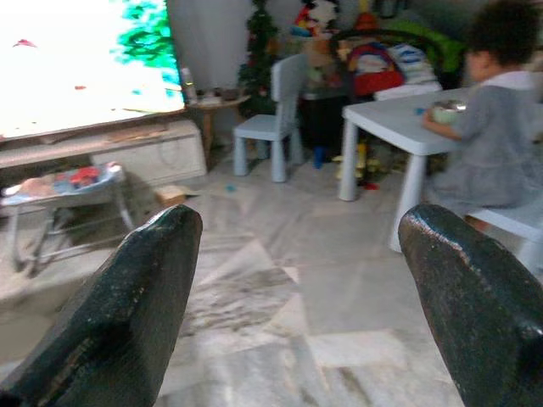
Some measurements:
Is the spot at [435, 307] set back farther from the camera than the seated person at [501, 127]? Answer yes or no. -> no
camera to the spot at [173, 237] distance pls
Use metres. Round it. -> around 0.08 m
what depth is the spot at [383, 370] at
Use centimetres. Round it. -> around 94 cm
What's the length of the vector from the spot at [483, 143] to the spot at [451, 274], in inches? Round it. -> around 45 in
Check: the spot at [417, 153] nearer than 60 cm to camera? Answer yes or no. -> no
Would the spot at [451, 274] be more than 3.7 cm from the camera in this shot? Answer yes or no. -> yes
